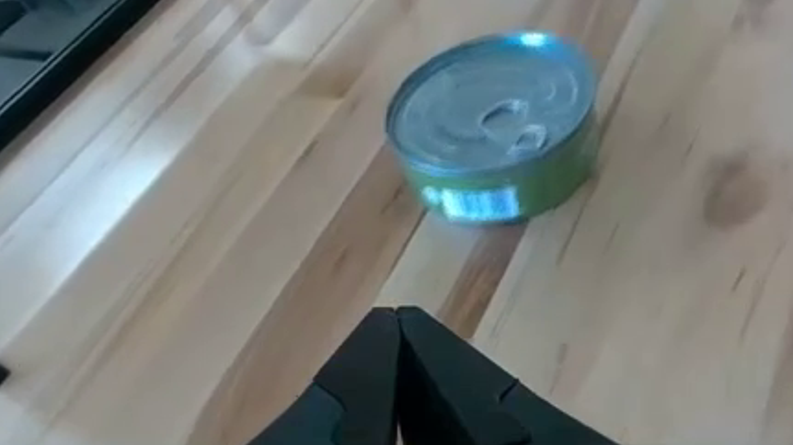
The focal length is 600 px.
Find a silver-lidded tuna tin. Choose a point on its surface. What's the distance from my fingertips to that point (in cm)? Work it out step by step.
Where the fingertips would meet: pixel (401, 337), depth ≈ 11.0 cm
Silver-lidded tuna tin: pixel (492, 114), depth ≈ 24.1 cm
Forward = object depth − fingertip depth = 24.1 − 11.0 = 13.1 cm
Right of the fingertips ≈ 4.9 cm
Down from the fingertips ≈ -6.7 cm
Straight-line distance = √(forward² + right² + down²) = √(13.1² + 4.9² + (-6.7)²) = 15.5 cm
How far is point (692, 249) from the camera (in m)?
0.21
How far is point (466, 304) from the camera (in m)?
0.23
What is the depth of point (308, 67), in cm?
37.4
